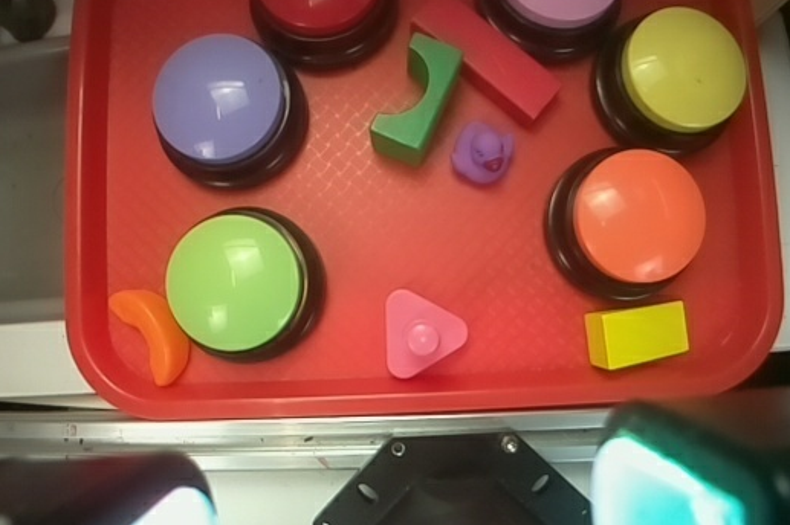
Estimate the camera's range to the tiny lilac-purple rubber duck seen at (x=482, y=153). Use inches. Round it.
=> Approximately 11 inches
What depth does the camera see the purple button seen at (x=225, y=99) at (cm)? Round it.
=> Approximately 27 centimeters
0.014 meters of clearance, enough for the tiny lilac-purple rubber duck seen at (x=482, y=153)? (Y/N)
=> N
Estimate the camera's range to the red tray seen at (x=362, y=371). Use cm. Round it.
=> Approximately 30 centimeters
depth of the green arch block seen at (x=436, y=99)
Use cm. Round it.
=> Approximately 27 centimeters
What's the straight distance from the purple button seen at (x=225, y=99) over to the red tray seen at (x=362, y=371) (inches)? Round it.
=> Approximately 7 inches
